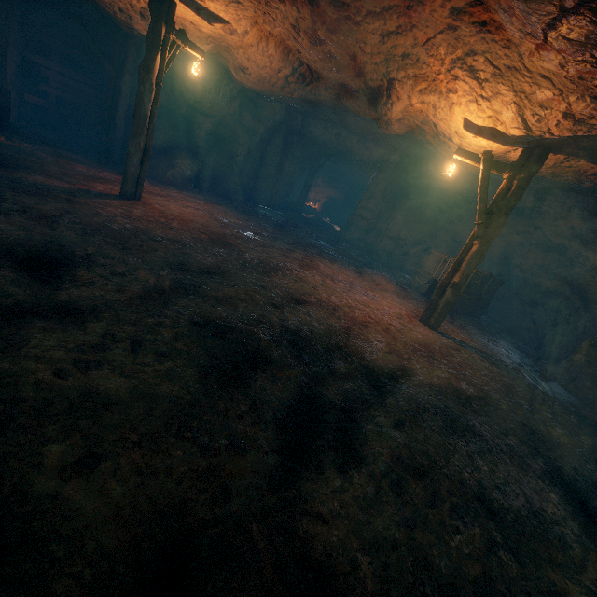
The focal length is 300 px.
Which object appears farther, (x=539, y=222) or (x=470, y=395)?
(x=539, y=222)

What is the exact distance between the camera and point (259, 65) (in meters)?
9.54

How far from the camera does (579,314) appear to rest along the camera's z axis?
10172 mm

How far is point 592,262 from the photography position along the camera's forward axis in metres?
9.65

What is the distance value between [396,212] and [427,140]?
19.3 feet

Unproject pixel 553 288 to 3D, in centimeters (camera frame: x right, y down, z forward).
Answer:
(915, -35, 1071)

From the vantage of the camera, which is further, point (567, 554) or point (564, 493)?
point (564, 493)

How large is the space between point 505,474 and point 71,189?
960 cm

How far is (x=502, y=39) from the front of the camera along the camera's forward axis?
4.66 metres

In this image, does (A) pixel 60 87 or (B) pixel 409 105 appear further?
(A) pixel 60 87

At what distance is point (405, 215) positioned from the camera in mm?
15367

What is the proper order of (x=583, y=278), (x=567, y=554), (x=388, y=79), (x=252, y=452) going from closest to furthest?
1. (x=252, y=452)
2. (x=567, y=554)
3. (x=388, y=79)
4. (x=583, y=278)

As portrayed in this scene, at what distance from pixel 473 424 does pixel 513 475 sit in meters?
0.71

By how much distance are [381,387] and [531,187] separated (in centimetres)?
1159

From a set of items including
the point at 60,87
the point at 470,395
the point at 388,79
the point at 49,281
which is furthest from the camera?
the point at 60,87

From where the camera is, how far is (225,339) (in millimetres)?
3861

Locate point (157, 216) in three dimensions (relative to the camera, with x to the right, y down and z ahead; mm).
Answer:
(-3612, -2086, 7629)

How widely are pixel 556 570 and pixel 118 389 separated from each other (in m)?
4.11

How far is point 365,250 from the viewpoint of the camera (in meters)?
15.9

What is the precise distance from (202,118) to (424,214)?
38.4 feet

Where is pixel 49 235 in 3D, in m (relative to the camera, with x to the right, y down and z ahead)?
(-3.75, -0.95, 4.50)

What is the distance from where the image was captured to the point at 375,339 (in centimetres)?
592

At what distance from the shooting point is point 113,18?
9602 millimetres
